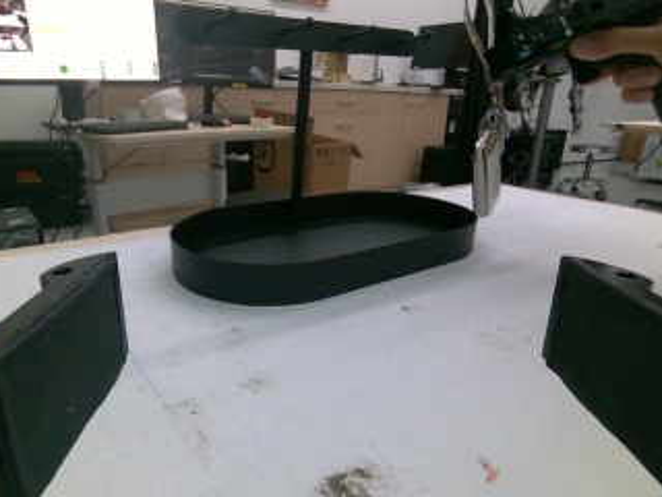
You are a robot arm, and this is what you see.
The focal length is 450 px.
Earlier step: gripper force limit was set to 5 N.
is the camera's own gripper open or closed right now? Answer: open
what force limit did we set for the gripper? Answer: 5 N
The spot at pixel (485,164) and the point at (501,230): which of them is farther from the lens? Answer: The point at (501,230), by depth.
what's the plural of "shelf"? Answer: The plural of "shelf" is "shelves".
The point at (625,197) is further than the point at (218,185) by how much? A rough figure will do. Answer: The point at (625,197) sits 106 centimetres further back.
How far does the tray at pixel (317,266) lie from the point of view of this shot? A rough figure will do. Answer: Its depth is about 31 centimetres.
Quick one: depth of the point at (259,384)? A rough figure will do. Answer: Estimated at 23 centimetres.
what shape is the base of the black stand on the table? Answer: It's a long oval with rounded ends and a raised rim.
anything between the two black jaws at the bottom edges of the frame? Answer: no, nothing held
